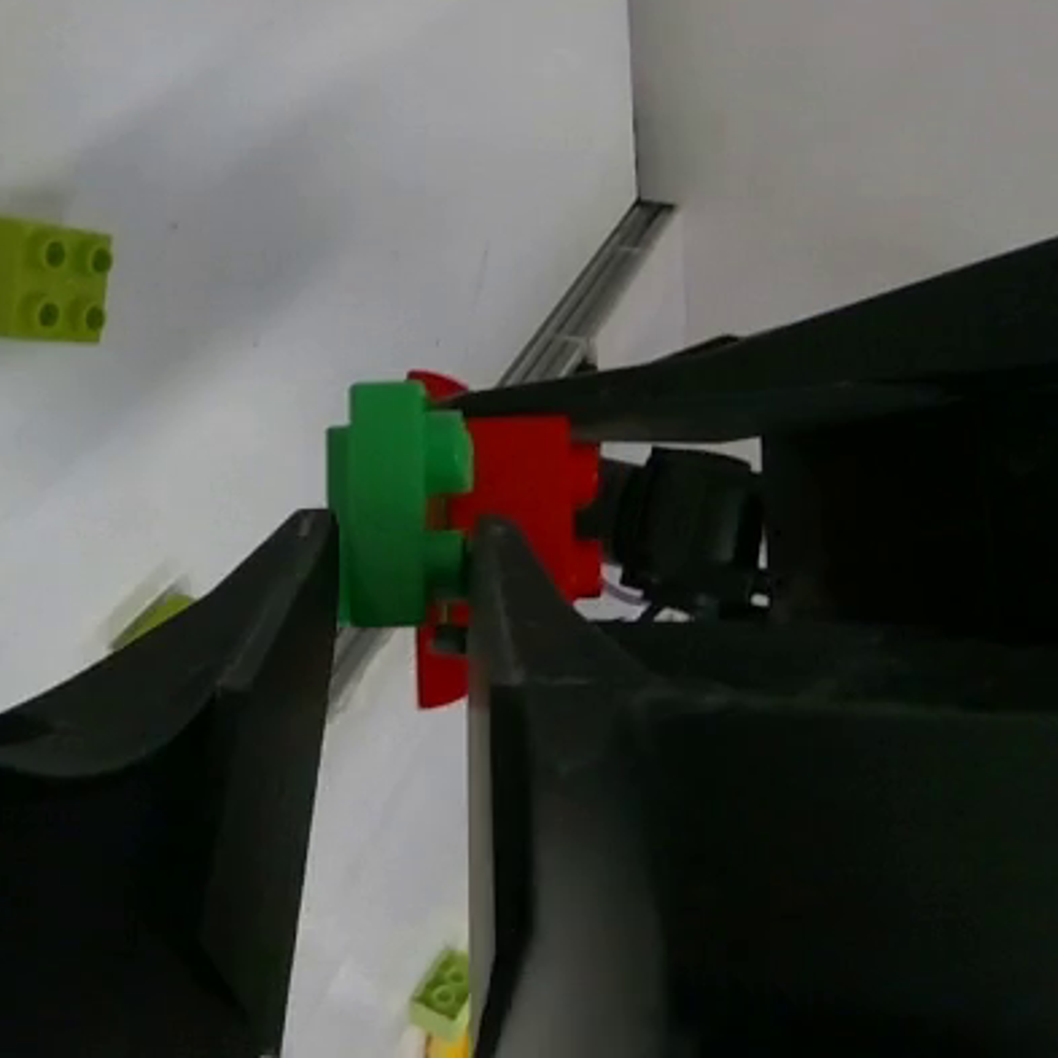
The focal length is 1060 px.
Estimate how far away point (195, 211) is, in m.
0.350
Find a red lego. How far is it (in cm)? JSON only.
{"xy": [537, 477], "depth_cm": 16.5}
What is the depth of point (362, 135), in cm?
42.8
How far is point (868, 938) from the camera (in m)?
0.030
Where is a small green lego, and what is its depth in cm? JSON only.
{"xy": [39, 275], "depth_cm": 27.7}
